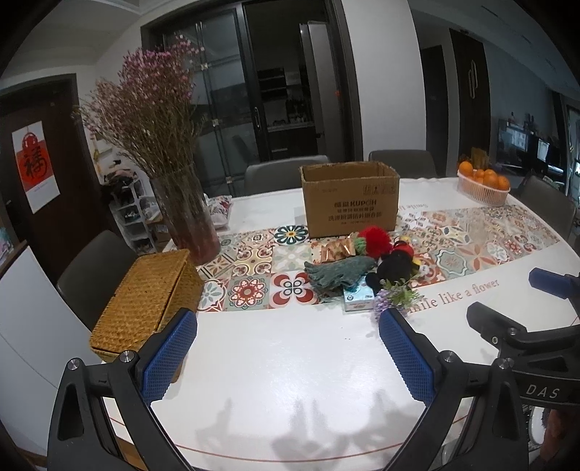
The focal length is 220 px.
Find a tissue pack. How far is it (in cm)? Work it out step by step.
Pixel: (357, 299)
Opposite edges: (357, 282), (360, 310)
Span in pixels = √((360 − 357)² + (310 − 282)²) = 28 px
Actual span ≈ 4.9 cm
Depth = focal length × actual span / span in pixels = 220 × 4.9 / 28 = 38.5 cm
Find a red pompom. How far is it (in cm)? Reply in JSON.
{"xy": [375, 239], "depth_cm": 42.4}
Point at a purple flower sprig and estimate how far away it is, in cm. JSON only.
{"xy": [393, 299], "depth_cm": 29.8}
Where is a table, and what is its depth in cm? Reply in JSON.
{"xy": [290, 362], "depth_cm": 30.8}
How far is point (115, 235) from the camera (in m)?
0.692
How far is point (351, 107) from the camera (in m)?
1.355
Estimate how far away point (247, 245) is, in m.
0.589
